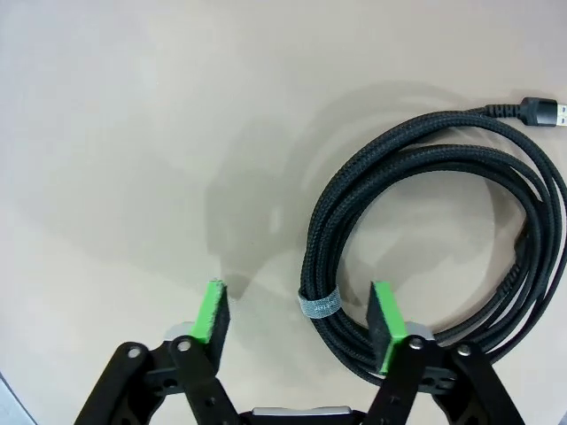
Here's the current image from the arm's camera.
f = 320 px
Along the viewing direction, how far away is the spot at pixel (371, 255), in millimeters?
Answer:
146 millimeters
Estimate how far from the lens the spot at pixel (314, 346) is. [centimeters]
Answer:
16.4 centimeters
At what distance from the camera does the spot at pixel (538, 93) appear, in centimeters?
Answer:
11.6 centimeters
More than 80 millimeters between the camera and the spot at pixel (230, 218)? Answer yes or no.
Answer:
yes
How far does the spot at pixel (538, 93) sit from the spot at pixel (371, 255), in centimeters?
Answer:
12.2 centimeters
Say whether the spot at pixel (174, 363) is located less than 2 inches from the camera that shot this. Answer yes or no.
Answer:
no
